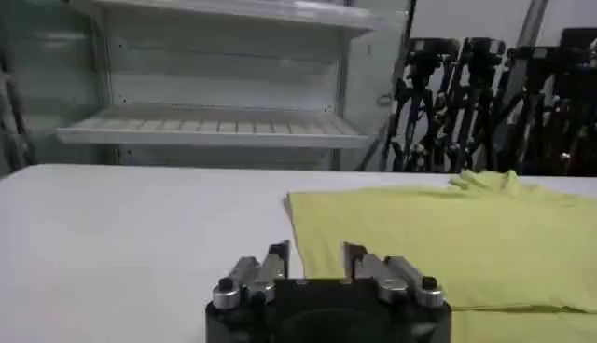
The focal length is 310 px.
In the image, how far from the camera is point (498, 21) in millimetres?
1554

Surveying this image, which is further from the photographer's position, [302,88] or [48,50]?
[302,88]

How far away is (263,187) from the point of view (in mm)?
449

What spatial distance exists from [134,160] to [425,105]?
44.93 inches

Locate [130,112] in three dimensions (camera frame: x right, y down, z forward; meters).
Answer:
(-0.595, -0.222, 1.075)

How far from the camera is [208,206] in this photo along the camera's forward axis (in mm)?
389

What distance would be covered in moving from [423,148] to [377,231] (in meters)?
0.856

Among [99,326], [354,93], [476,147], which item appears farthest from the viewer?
[476,147]

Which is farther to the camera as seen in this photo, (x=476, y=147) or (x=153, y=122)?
(x=476, y=147)

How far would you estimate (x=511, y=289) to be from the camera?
11.42 inches

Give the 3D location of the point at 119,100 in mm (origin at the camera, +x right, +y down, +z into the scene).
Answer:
(-680, -285, 1157)

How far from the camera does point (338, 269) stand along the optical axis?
11.66 inches

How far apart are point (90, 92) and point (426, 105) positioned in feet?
3.861

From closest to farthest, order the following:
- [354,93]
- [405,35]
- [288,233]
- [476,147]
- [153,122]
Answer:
[288,233]
[405,35]
[153,122]
[354,93]
[476,147]

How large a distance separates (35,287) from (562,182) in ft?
2.590

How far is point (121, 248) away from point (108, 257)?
1.6cm

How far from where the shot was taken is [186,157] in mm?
1264

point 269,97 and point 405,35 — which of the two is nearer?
point 405,35

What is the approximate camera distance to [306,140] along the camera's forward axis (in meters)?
0.967

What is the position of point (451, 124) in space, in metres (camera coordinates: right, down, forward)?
(0.594, -0.200, 1.203)

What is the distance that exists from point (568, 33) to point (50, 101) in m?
2.329

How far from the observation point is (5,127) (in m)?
0.715

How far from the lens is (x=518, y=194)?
504 millimetres
